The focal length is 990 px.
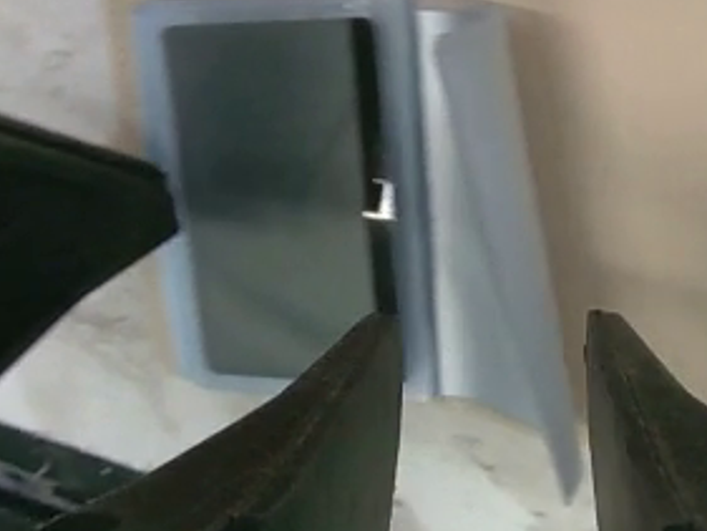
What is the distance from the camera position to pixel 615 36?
0.20m

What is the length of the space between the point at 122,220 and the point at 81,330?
82mm

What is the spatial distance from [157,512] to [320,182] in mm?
153

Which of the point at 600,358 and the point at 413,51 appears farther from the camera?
the point at 413,51

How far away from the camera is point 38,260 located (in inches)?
8.19

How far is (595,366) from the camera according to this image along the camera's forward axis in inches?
4.76

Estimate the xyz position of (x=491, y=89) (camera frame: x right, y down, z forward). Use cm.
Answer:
(2.9, -3.7, 20.6)

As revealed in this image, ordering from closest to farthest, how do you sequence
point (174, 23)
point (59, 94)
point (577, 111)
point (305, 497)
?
1. point (305, 497)
2. point (577, 111)
3. point (174, 23)
4. point (59, 94)

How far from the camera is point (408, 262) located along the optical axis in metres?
0.23

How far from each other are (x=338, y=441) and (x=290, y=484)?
12mm

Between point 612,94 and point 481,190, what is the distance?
1.37 inches

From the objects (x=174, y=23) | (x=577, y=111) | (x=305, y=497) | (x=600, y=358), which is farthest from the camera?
(x=174, y=23)

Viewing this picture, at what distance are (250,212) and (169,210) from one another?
20 mm

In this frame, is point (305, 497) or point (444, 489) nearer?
point (305, 497)

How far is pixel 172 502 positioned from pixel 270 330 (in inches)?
6.56

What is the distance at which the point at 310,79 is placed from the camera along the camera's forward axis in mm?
223

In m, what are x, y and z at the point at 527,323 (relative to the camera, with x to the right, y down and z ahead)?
(0.038, 0.013, 0.217)

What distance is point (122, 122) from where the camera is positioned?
26.4 centimetres

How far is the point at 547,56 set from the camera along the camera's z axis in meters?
0.21

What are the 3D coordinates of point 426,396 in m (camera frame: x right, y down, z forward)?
(0.018, 0.031, 0.237)

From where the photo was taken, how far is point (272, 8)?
0.23 meters

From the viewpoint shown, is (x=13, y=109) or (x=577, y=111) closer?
(x=577, y=111)

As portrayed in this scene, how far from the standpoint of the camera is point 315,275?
0.782 feet
